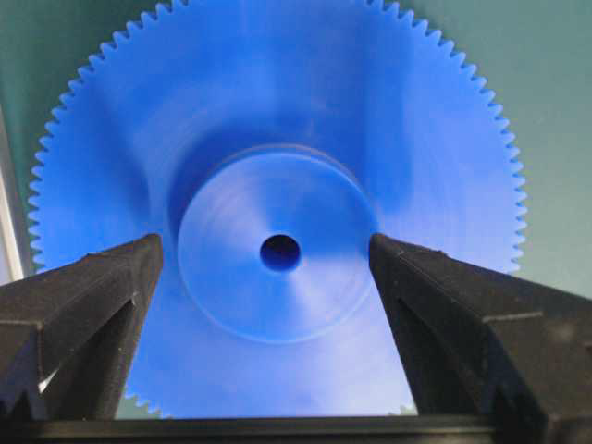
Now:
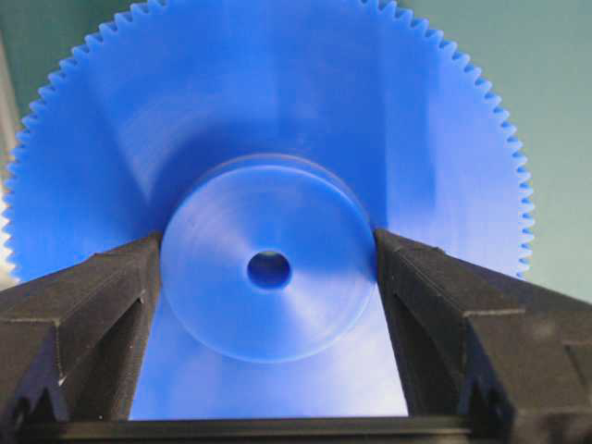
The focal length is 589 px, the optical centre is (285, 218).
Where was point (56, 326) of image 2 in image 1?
on the gripper
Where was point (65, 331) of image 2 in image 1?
on the gripper
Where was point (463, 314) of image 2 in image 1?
on the gripper
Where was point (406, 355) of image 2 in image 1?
on the gripper
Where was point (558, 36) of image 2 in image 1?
out of view
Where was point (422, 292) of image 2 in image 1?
on the gripper
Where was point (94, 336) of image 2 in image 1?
on the gripper
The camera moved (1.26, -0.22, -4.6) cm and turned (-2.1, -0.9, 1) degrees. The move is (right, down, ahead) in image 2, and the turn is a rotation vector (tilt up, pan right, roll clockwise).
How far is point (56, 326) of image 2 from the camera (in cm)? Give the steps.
Match in image 1: it moves with the camera, so can't triangulate
Estimated depth ≈ 9.9 cm
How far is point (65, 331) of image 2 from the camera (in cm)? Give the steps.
Match in image 1: it moves with the camera, so can't triangulate
Estimated depth ≈ 10.2 cm
